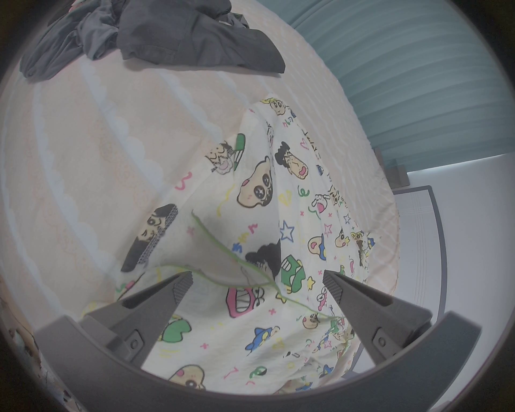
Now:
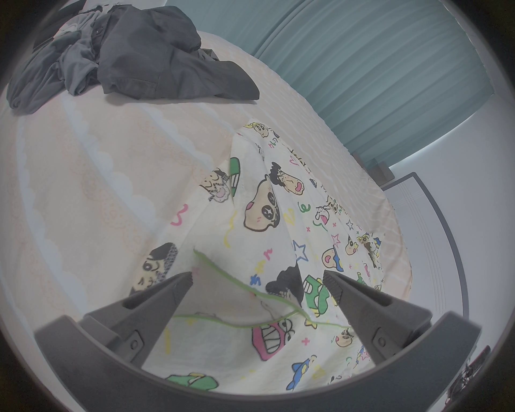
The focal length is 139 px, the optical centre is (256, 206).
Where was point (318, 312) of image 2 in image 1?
[290, 289]
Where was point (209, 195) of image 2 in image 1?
[212, 166]
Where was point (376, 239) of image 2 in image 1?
[370, 239]
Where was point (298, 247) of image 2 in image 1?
[287, 227]
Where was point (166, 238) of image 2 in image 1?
[170, 200]
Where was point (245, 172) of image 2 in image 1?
[248, 150]
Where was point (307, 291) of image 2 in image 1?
[285, 269]
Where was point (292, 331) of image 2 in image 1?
[262, 298]
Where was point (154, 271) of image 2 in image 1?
[156, 226]
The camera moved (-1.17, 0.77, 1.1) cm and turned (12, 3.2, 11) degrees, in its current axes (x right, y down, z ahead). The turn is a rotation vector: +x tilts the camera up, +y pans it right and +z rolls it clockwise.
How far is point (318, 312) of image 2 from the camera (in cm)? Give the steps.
Match in image 1: (290, 289)
Lens distortion: too large to triangulate
Depth ≈ 12.8 cm
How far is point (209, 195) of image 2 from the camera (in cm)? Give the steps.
Match in image 1: (212, 166)
Lens distortion: small
Without the rotation = (212, 166) rotated by (-12, -3.2, -11) degrees = (201, 205)
Parallax in y = 205 − 195 = 10 px
Pixels from centre = 205 − 206 = -1 px
Depth = (focal length × move down − pixels from centre × move ahead) ÷ parallax = (139 × 0.77 − (-1) × 1.1) ÷ 10 = (107.03 − (-1.1)) ÷ 10 = 108.13 ÷ 10 = 10.8 cm
